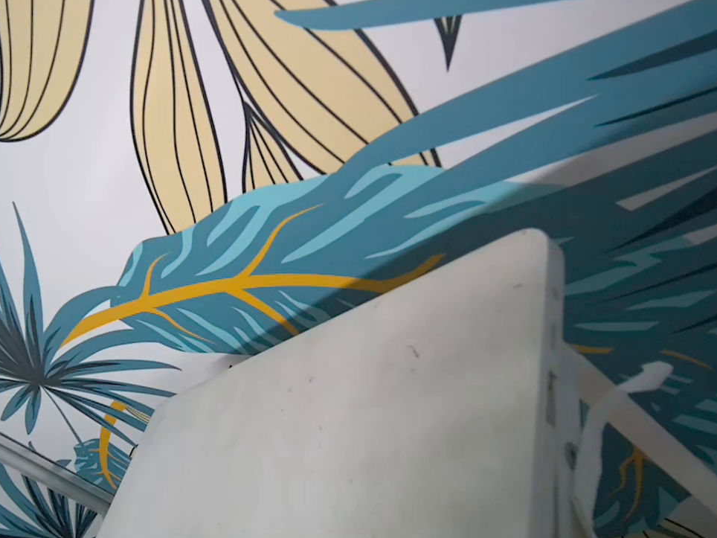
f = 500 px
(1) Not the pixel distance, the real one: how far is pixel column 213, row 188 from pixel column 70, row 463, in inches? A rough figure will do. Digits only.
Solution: 27
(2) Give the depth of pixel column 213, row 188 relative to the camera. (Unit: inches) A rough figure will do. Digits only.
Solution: 11
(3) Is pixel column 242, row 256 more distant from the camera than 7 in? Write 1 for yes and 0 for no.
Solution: 1
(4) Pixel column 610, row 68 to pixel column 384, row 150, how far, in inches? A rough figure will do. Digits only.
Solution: 3
